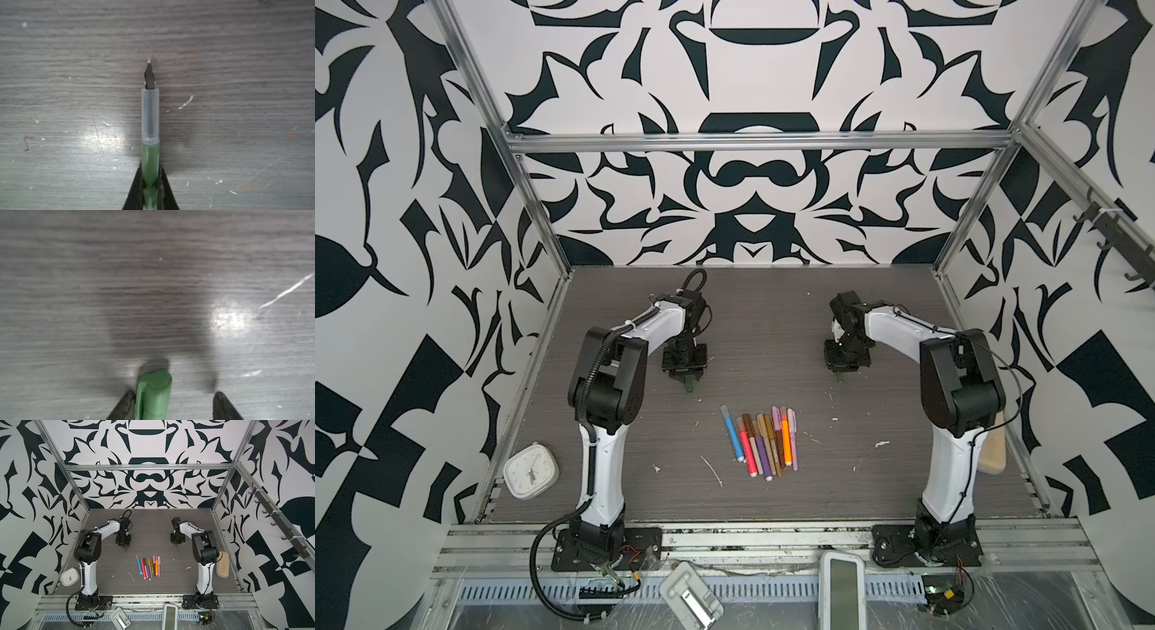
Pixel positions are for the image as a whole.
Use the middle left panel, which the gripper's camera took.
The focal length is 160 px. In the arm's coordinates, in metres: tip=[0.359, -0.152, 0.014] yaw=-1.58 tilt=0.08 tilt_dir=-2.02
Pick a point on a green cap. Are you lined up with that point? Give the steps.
Green cap: pixel (154, 410)
Spot straight below the gripper: (170, 396)
Error right in the image ≈ -0.009 m
Error up in the image ≈ 0.006 m, after correcting for the viewing angle (in raw pixels, the point is below the landing spot)
Image right, in the arm's axes = (cos(yaw), sin(yaw)) = (cos(-1.58), sin(-1.58)) = (-0.009, -1.000)
Image up, in the arm's axes = (-sin(yaw), cos(yaw)) = (1.000, -0.009)
Move = error right × image right + error up × image up = -0.009 × (-0.009, -1.000) + 0.006 × (1.000, -0.009) = (0.006, 0.009) m
Goal = tip + move = (0.359, -0.152) + (0.006, 0.009) = (0.365, -0.143) m
Length of the move = √(0.006² + 0.009²) = 0.011 m
Lined up (within 0.02 m)? 0.011 < 0.02, so yes
